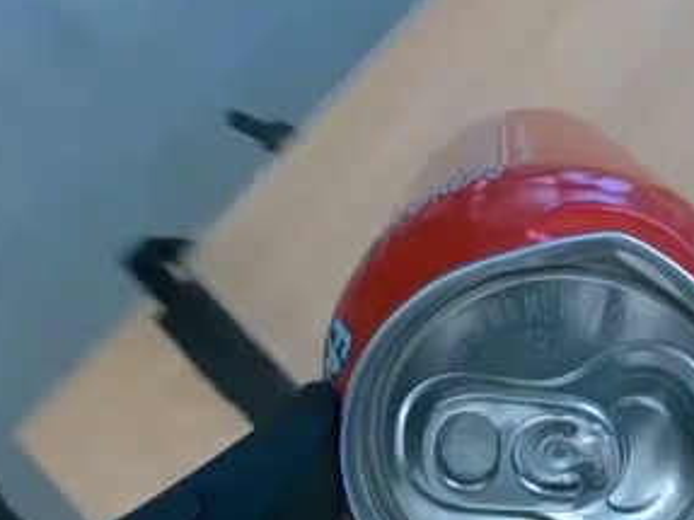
Prompt: What is the distance between the camera and pixel 131,78? [inches] Round it. Use a full sentence.
Response: Looking through the camera, pixel 131,78 is about 54 in away.

Prompt: Say the depth of pixel 112,197. [inches] Round it. Use a full sentence.
Response: The distance from the camera to pixel 112,197 is 55 in.

Prompt: Of the two, pixel 337,274 and pixel 361,489, which is closest to the camera? Use a full sentence.
Response: The nearer to the camera, of pixel 337,274 and pixel 361,489, is pixel 361,489.

Prompt: Is pixel 68,211 in front of pixel 438,494, as seen from the camera? Answer yes or no.
Response: no

Prompt: How far away from the viewer does pixel 368,482 sit? [inches] Round it. Use a full sentence.
Response: Looking through the camera, pixel 368,482 is about 4 in away.

Prompt: Measure pixel 361,489 to pixel 112,197, straight line. [inches] Round it. Use a full sentence.
Response: The actual distance between pixel 361,489 and pixel 112,197 is close to 53 in.

